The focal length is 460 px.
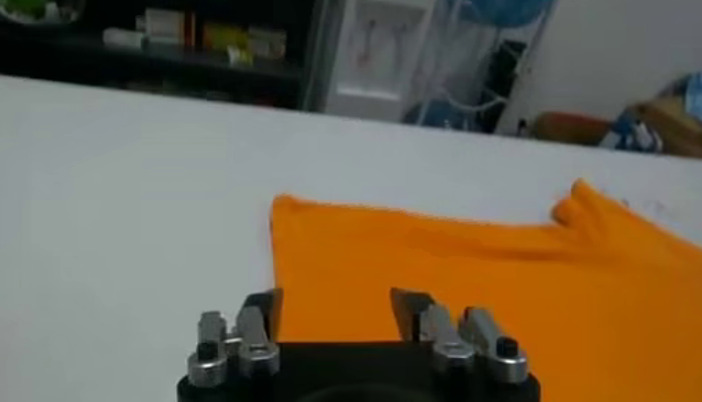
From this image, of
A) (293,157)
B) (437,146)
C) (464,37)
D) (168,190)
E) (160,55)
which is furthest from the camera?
(464,37)

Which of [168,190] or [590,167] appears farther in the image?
[590,167]

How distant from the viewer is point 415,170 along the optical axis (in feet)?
1.818

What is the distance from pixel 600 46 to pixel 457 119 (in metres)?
0.786

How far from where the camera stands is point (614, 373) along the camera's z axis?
36.3 cm

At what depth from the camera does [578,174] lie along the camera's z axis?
2.125ft

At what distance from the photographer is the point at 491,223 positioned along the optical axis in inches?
19.36

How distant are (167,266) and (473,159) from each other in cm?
41.7

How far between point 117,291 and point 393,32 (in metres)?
1.398

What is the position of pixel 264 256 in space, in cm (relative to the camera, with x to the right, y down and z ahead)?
(-7.5, 4.7, 38.3)

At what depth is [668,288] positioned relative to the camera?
467 mm

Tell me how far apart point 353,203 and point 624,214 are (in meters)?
0.321

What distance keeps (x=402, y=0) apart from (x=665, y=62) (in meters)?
1.488

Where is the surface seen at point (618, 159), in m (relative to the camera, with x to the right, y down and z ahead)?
(0.409, -0.065, 0.720)

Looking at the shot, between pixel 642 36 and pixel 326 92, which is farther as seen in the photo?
pixel 642 36

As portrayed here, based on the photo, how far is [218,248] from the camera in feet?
1.239

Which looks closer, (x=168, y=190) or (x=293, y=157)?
(x=168, y=190)

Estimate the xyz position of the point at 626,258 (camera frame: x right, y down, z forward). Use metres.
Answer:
(0.285, 0.059, 0.489)

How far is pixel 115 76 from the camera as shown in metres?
1.709

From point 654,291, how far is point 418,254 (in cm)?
23.8

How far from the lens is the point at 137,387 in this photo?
10.66 inches

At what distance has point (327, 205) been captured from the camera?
17.55 inches

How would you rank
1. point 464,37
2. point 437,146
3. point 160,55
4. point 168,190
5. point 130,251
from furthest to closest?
point 464,37 → point 160,55 → point 437,146 → point 168,190 → point 130,251
